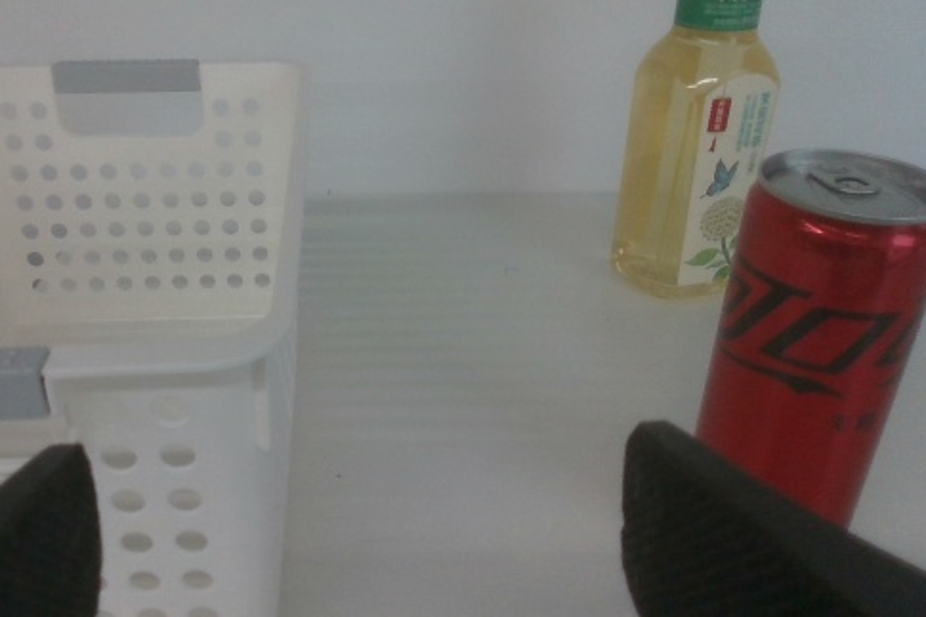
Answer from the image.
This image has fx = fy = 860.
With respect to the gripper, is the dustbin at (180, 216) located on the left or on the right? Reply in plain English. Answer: Going by the photo, left.
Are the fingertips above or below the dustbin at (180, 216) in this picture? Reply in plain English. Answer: In the picture, the fingertips are below the dustbin at (180, 216).
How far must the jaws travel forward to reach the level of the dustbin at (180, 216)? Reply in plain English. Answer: 334 millimetres.
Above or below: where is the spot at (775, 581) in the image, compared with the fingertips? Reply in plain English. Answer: The spot at (775, 581) appears below the fingertips in the image.
